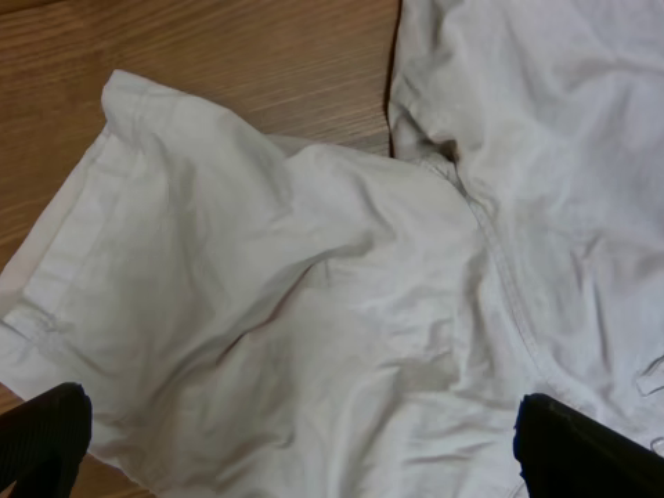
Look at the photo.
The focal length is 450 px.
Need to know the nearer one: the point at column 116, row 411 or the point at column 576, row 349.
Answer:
The point at column 116, row 411
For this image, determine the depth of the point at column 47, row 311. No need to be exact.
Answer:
0.33 m
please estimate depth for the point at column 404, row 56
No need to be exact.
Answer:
0.37 m
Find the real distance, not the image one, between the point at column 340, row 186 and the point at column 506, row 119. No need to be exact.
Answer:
0.15 m
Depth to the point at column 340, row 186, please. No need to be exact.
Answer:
0.36 m
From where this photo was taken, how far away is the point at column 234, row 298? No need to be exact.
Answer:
0.35 m
